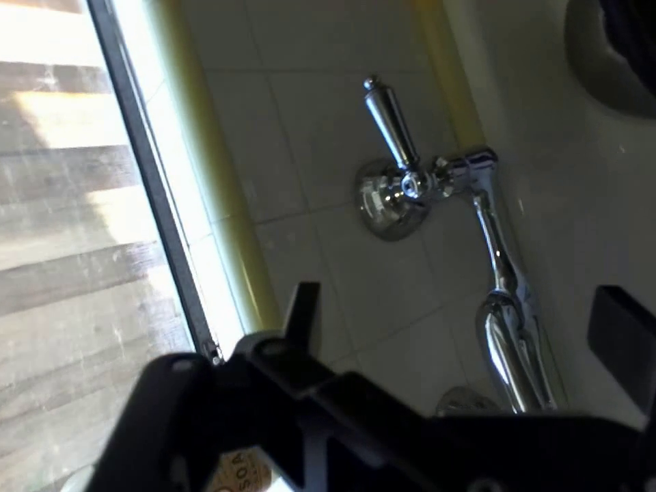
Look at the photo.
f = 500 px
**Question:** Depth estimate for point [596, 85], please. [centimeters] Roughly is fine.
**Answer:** 47 cm.

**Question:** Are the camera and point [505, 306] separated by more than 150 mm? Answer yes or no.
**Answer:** Yes.

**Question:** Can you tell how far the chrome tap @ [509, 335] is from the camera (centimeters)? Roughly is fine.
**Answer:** 32 cm.

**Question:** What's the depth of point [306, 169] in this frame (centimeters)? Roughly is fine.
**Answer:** 38 cm.

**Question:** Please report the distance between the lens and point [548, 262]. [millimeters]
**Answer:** 499 mm.

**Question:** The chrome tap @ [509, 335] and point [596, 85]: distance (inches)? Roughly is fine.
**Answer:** 12 in.

